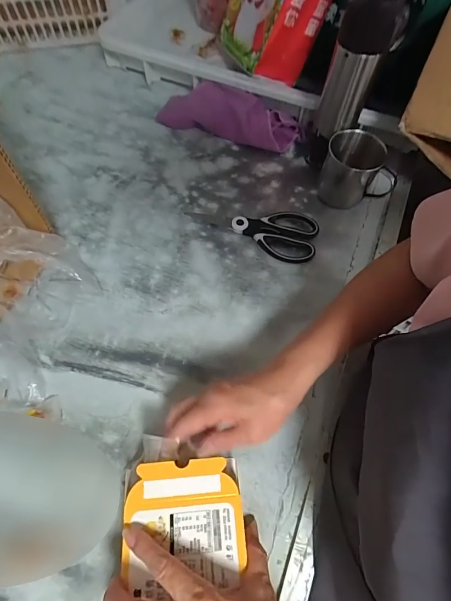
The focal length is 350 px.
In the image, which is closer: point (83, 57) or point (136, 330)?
point (136, 330)

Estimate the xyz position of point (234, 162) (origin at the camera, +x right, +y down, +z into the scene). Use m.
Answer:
(0.016, -0.238, 0.598)

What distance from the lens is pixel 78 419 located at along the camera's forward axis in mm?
384

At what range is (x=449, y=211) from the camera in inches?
12.16

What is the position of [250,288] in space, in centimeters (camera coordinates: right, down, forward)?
(3.4, -1.7, 47.1)

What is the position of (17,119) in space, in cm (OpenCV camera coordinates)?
(-37.9, -33.1, 63.5)

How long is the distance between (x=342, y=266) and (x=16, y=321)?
1.431 feet

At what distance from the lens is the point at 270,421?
314mm

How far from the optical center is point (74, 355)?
41.7cm

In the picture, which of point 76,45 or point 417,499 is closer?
point 417,499

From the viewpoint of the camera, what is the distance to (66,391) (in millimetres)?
398

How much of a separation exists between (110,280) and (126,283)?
22 millimetres

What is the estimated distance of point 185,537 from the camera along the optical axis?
0.997 ft

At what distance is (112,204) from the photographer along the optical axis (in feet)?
1.76

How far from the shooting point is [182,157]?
0.61 meters

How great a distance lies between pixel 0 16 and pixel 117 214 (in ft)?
1.82

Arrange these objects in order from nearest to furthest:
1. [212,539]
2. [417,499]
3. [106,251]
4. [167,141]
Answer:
1. [417,499]
2. [212,539]
3. [106,251]
4. [167,141]

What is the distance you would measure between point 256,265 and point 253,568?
1.112ft

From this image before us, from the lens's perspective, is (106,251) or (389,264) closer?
(389,264)

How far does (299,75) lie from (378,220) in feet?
1.00

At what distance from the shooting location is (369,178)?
1.659 ft

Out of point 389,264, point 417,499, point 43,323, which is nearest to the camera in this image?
point 417,499

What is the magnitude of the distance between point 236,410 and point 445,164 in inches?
18.42
